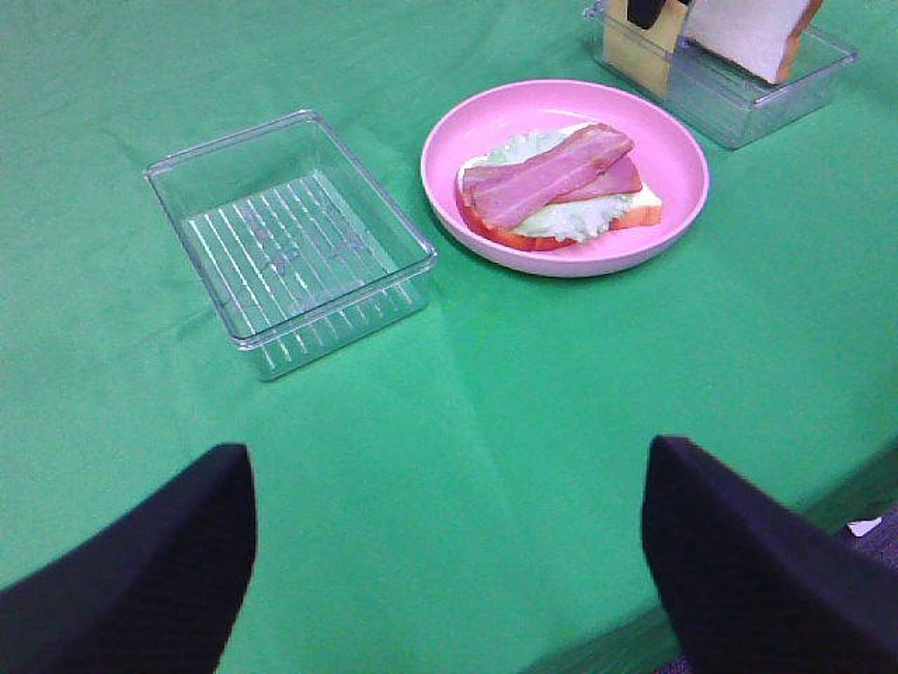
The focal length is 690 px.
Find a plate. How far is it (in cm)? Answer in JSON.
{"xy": [668, 157], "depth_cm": 54.2}
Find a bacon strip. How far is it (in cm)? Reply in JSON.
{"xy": [507, 195], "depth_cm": 49.5}
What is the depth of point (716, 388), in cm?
42.3
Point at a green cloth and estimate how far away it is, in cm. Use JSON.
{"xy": [451, 466], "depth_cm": 39.2}
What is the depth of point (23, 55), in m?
0.691
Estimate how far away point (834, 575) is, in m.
0.076
